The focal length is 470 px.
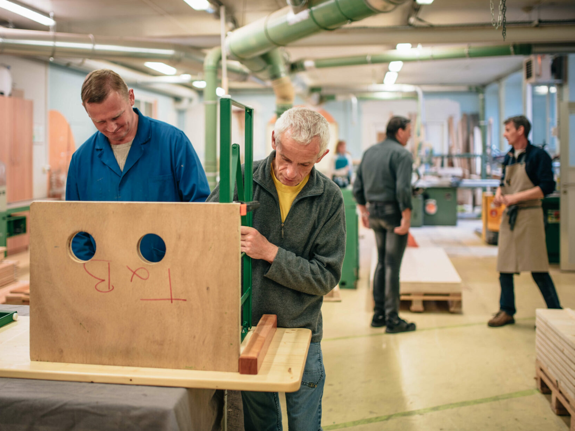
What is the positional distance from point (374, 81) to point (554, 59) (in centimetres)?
544

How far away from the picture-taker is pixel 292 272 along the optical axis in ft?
4.43

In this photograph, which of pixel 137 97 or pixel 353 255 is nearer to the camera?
pixel 353 255

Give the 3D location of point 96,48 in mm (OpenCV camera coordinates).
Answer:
(-2358, -2057, 5733)

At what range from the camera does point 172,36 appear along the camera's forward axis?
6237mm

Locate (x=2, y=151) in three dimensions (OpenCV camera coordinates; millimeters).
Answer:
(-3933, -879, 6396)

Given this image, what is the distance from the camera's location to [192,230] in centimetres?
109

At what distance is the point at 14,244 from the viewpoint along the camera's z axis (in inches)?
256

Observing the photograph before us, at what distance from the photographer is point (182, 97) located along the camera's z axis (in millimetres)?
12770

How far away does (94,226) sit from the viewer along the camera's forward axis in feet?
3.66

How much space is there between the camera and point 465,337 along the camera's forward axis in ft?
12.0

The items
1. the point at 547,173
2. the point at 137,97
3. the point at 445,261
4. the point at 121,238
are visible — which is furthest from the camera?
the point at 137,97

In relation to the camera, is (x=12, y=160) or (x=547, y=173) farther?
(x=12, y=160)

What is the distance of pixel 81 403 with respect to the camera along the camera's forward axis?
3.35 ft

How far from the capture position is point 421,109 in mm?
10800

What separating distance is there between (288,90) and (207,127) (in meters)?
1.50

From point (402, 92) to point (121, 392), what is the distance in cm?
1143

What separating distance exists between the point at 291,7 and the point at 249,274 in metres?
3.76

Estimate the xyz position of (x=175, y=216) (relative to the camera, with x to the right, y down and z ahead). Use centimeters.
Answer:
(-26, 0, 109)

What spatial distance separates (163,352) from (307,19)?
3.91 metres

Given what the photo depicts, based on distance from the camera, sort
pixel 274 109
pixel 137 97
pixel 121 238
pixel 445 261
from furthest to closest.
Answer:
pixel 274 109
pixel 137 97
pixel 445 261
pixel 121 238

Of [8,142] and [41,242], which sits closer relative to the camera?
[41,242]

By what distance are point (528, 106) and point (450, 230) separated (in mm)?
2961
